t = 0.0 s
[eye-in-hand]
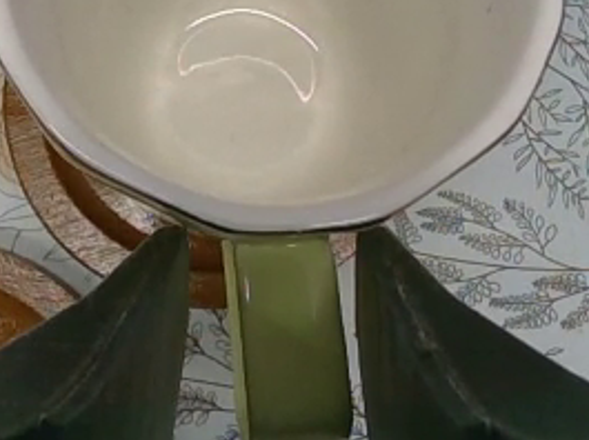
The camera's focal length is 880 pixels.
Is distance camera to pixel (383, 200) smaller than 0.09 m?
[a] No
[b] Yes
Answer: [a] No
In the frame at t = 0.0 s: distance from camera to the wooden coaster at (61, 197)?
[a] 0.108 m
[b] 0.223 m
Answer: [b] 0.223 m
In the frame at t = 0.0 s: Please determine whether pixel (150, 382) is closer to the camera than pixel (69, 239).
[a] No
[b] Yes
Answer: [b] Yes
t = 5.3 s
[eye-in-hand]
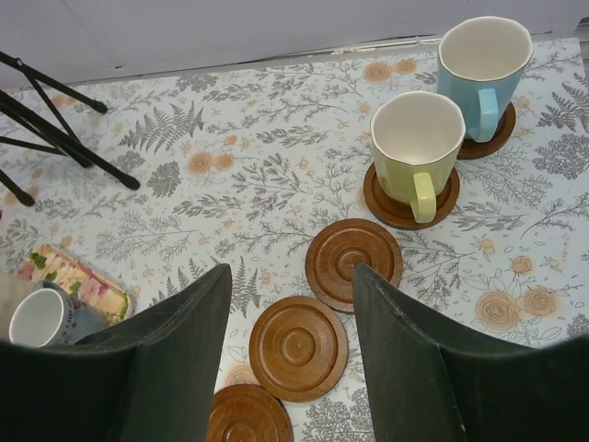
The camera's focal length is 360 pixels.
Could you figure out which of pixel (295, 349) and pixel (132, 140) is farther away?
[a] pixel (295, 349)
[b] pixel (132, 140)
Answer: [b] pixel (132, 140)
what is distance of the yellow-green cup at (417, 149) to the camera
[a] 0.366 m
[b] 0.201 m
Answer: [a] 0.366 m
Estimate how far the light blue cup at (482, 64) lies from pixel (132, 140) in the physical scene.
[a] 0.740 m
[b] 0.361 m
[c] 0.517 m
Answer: [c] 0.517 m
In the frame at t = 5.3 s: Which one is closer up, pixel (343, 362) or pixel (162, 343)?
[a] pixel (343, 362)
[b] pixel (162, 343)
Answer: [b] pixel (162, 343)
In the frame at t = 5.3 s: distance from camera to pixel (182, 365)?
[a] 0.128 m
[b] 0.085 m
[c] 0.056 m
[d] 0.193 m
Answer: [b] 0.085 m
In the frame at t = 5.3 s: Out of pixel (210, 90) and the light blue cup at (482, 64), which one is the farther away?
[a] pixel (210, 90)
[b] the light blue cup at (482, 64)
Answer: [a] pixel (210, 90)
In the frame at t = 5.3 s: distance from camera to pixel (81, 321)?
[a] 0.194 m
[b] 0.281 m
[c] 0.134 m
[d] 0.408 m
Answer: [d] 0.408 m
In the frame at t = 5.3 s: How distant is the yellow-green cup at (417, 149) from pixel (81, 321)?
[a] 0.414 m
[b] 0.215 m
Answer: [a] 0.414 m
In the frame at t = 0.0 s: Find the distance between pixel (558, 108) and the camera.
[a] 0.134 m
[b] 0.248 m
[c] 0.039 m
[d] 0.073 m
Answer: [b] 0.248 m
